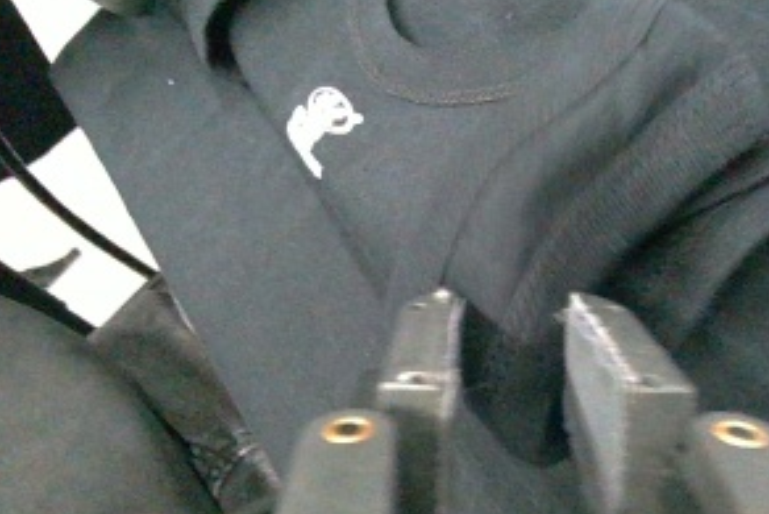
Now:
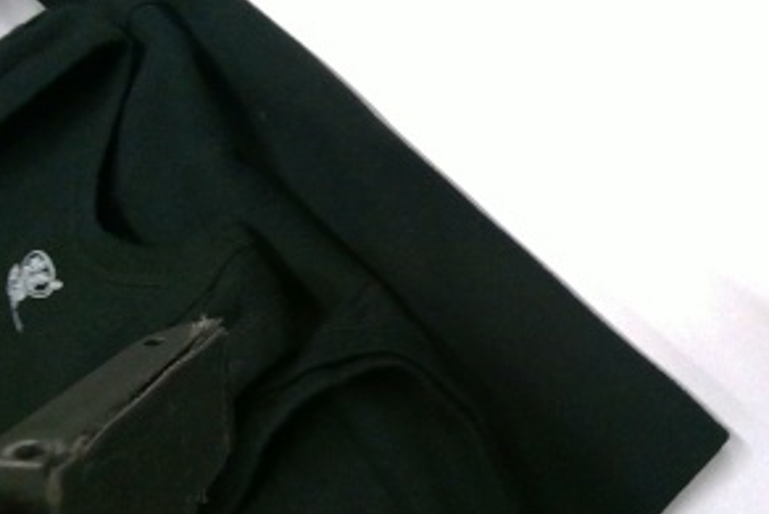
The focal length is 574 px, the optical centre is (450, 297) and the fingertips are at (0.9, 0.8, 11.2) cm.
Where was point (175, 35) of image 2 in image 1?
out of view
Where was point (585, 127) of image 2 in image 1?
out of view
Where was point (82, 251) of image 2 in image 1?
[383, 77]
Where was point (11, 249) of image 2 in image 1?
[289, 93]
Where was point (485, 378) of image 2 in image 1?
out of view
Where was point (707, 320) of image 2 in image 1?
out of view
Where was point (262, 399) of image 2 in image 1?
[704, 216]
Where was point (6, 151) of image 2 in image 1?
out of view
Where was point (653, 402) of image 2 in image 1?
out of view
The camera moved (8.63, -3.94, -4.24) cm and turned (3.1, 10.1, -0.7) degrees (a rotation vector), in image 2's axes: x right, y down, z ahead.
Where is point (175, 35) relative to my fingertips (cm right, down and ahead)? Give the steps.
In image 1: out of view, so can't triangulate
Estimated depth ≈ 23.0 cm
Right of the camera ≈ -11.2 cm
Down from the camera ≈ -10.6 cm
From the fingertips = (right, down, depth) − fingertips = (-11.2, -10.6, 23.0) − (0.9, 0.8, 11.2) = (-12.1, -11.4, 11.8) cm
Between the fingers? no
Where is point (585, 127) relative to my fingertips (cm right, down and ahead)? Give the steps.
In image 1: out of view, so can't triangulate
Estimated depth ≈ 20.5 cm
Right of the camera = (x − centre x) × depth / focal length = (585 − 450) × 20.5 / 574 = 4.8 cm
Down from the camera = (y − centre y) × depth / focal length = (127 − 297) × 20.5 / 574 = -6.1 cm
From the fingertips = (right, down, depth) − fingertips = (4.8, -6.1, 20.5) − (0.9, 0.8, 11.2) = (3.9, -6.9, 9.3) cm
Between the fingers? no
